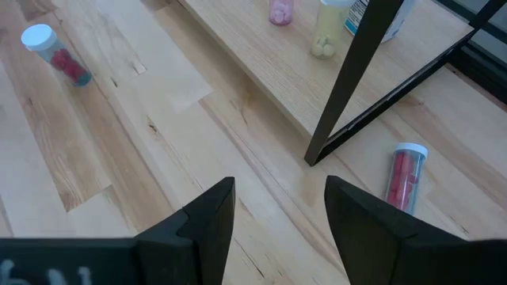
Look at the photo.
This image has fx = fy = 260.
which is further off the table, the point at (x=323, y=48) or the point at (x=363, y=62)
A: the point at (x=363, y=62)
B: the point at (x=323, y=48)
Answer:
A
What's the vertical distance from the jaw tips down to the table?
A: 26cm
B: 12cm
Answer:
B
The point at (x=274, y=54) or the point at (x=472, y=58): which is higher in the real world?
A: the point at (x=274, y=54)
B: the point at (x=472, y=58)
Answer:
A
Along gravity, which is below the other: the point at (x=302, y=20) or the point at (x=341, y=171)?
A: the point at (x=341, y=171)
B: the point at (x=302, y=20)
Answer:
A
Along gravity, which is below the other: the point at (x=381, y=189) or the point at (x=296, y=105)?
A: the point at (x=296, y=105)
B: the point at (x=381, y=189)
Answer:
B
